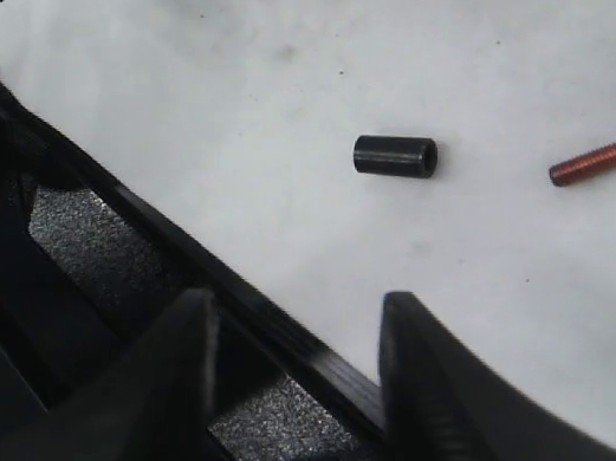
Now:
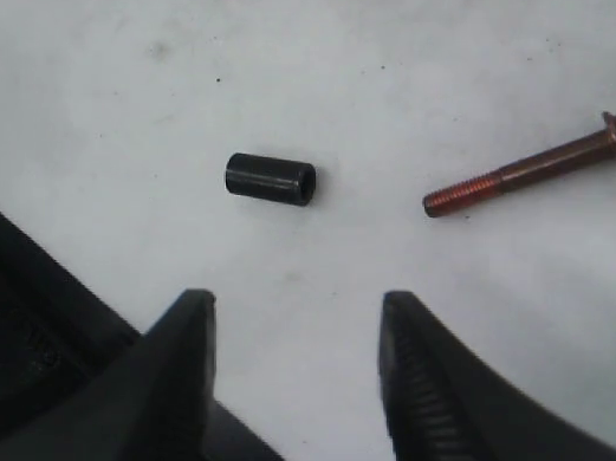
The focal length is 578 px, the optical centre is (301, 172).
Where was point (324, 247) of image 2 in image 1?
[449, 217]
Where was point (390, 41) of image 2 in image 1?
[504, 19]
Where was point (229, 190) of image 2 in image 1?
[357, 169]
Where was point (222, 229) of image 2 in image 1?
[351, 207]
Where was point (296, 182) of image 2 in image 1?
[419, 157]
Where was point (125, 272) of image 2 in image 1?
[265, 252]
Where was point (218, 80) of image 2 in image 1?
[341, 73]
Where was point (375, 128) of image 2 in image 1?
[493, 101]
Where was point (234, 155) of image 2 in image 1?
[360, 137]
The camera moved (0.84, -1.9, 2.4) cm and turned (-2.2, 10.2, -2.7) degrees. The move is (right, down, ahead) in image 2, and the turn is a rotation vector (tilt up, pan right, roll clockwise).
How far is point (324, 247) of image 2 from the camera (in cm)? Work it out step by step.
Same point in image 1: (449, 217)
Lens distortion: small
With the camera's turn undone = (449, 217) rotated by (2.2, -10.2, 2.7) degrees = (341, 198)
Disparity in y = 198 − 247 = -49 px
Pixels from centre = 198 − 172 = 26 px
Depth = (focal length × move down − pixels from centre × move ahead) / disparity = (578 × (-1.9) − 26 × 2.4) / (-49) = (-1098.2 − 62.4) / (-49) = -1160.6 / (-49) = 23.7 cm
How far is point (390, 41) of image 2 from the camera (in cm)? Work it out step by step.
Same point in image 1: (504, 19)
Lens distortion: small
With the camera's turn undone = (504, 19) rotated by (2.2, -10.2, 2.7) degrees = (403, 10)
Disparity in y = 10 − 41 = -31 px
Pixels from centre = 10 − 172 = -162 px
Depth = (focal length × move down − pixels from centre × move ahead) / disparity = (578 × (-1.9) − (-162) × 2.4) / (-31) = (-1098.2 − (-388.8)) / (-31) = -709.4 / (-31) = 22.9 cm
